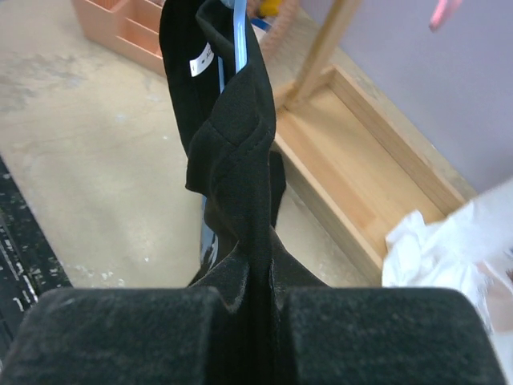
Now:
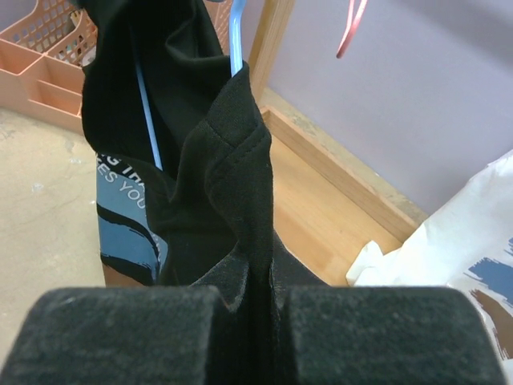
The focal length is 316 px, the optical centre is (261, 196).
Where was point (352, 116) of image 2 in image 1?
[419, 84]
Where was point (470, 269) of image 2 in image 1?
[510, 249]
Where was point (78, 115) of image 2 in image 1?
[156, 55]
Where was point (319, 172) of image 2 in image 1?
[375, 136]
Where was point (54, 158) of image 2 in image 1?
[134, 93]
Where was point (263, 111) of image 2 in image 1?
[329, 69]
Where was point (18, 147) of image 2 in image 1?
[104, 79]
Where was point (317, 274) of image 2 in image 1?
[359, 232]
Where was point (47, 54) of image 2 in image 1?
out of view
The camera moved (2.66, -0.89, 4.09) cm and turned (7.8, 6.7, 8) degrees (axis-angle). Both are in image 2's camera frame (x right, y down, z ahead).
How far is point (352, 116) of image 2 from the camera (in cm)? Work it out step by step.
Same point in image 1: (419, 84)
Lens distortion: small
Without the rotation = (419, 84) rotated by (-7.8, -6.7, -8) degrees = (358, 118)
Disparity in x = 358 - 352 = 6 px, too small to triangulate
Depth by eye ≈ 66.2 cm
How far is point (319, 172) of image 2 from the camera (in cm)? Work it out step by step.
Same point in image 1: (375, 136)
Lens distortion: small
Without the rotation = (375, 136) rotated by (-7.8, -6.7, -8) degrees = (327, 169)
Disparity in x = 327 - 319 = 8 px, too small to triangulate
Depth by eye ≈ 62.8 cm
